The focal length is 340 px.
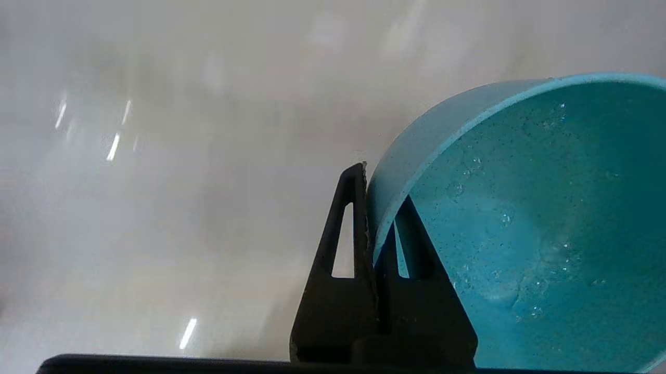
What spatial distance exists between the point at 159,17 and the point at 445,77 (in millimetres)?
250

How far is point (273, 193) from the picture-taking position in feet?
1.107

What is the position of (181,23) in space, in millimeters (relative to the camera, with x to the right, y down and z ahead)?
(-126, -140, 280)

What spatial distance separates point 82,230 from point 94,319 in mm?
109

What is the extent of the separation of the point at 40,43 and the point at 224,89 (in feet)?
0.466

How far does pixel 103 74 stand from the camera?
1.001 feet

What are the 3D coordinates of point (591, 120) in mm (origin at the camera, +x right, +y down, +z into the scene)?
(96, -26, 123)

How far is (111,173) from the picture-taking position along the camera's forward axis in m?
0.347

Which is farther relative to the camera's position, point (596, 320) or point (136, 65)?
point (136, 65)

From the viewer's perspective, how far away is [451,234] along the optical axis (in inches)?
6.18

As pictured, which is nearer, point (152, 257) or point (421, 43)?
point (421, 43)

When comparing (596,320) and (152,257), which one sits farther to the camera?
(152,257)

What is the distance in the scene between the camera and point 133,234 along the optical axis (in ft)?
1.246

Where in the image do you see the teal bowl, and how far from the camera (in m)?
[521,208], 0.151 m

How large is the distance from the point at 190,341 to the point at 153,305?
0.060m

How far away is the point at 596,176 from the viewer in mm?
137

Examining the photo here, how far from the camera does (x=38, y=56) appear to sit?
26.9 centimetres

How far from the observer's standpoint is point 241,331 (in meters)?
0.361
